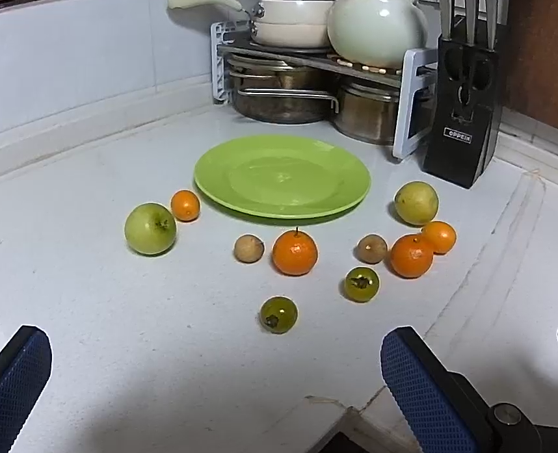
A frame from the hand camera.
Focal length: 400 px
The range from the camera to the point at (236, 418) is twenty-four centimetres.
When the point at (452, 103) and the point at (112, 242) are compared by distance to the camera, the closer is the point at (112, 242).
Measured from the camera, the point at (510, 257) is forty centimetres away.
